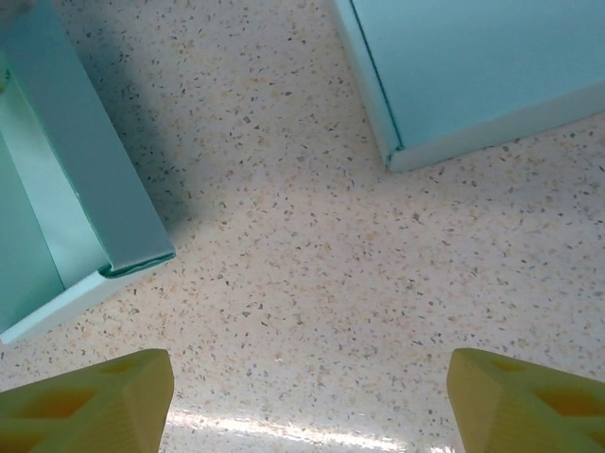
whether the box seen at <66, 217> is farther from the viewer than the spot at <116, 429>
Yep
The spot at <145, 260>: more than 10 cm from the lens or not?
Yep
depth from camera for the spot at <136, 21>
It's roughly 23.0 cm from the lens.
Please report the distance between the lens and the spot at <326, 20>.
It's about 21.1 cm away.
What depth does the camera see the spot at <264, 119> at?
21.6 cm.
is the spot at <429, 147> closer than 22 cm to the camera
Yep
